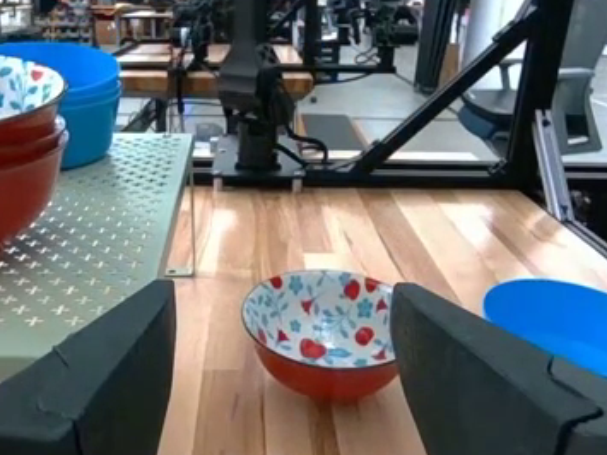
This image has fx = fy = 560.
[INFO] the round blue bowl at (587, 327) vs the floral bowl at (317, 312) nearest fingers: the floral bowl
